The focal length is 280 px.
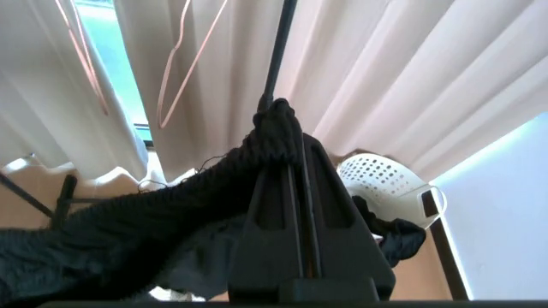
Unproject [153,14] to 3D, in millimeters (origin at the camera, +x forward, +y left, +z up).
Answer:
(630, 268, 321)

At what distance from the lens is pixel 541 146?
0.975m

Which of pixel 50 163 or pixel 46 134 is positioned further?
pixel 50 163

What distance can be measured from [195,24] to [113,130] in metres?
0.575

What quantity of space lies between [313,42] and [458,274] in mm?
1254

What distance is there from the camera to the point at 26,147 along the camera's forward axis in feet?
3.528

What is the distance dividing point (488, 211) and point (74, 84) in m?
1.596

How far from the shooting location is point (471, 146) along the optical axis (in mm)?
1176

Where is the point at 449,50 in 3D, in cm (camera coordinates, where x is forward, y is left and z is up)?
(73.6, -47.6, 28.0)

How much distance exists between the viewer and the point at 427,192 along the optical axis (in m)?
1.261

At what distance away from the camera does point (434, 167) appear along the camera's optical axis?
134.5cm

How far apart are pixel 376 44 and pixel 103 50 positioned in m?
0.708

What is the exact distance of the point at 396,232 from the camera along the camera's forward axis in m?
1.053

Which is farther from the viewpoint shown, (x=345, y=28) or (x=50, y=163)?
(x=50, y=163)

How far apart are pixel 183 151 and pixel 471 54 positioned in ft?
3.355

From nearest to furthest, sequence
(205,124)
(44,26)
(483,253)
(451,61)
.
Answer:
(44,26) < (451,61) < (205,124) < (483,253)

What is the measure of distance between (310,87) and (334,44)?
17.5 cm

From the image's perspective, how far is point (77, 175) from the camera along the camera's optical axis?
1.258 metres

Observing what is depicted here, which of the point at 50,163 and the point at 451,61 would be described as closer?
the point at 451,61

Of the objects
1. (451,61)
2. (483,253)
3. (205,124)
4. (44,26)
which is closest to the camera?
(44,26)

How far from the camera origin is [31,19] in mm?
631

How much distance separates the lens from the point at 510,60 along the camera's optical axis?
0.775m

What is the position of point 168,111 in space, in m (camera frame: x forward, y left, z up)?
(0.908, 0.337, 0.140)
